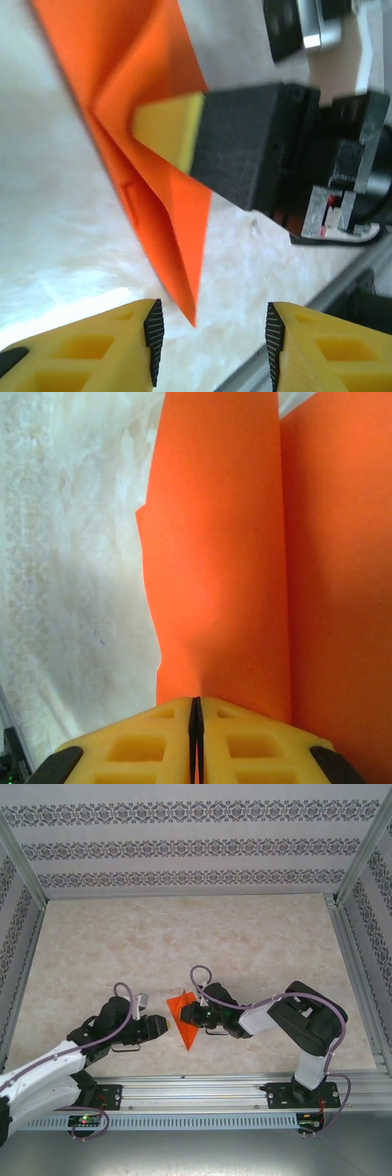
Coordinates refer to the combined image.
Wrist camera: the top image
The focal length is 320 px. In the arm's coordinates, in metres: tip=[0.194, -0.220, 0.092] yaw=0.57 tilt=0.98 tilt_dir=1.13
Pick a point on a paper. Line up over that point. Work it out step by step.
Paper: at (160, 204)
Where the gripper would land: (72, 273)
Error right in the image ≈ 0.050 m
Error up in the image ≈ 0.031 m
Image right, in the arm's axes = (cos(yaw), sin(yaw)) = (cos(0.57), sin(0.57)) = (0.842, 0.540)
Image up, in the arm's axes = (-sin(yaw), cos(yaw)) = (-0.540, 0.842)
Move = error right * image right + error up * image up = 0.050 * (0.842, 0.540) + 0.031 * (-0.540, 0.842) = (0.025, 0.053) m
New position = tip + move = (0.194, -0.220) + (0.025, 0.053) = (0.219, -0.167) m
Distance to move = sqrt(0.025^2 + 0.053^2) = 0.059 m
Lined up to begin with (within 0.02 m)? 0.059 >= 0.02, so no
